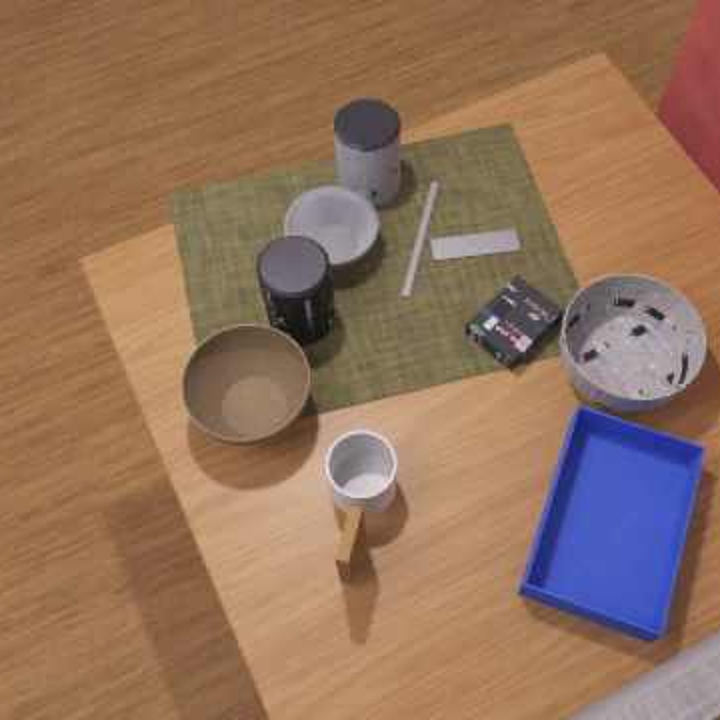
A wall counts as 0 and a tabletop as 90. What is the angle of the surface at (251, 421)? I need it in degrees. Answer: 90
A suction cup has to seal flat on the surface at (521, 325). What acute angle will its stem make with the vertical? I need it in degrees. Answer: 0
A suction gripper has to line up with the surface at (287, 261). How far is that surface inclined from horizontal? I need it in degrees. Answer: 0
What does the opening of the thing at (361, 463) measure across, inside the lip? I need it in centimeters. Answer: 6
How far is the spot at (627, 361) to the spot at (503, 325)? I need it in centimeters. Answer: 14
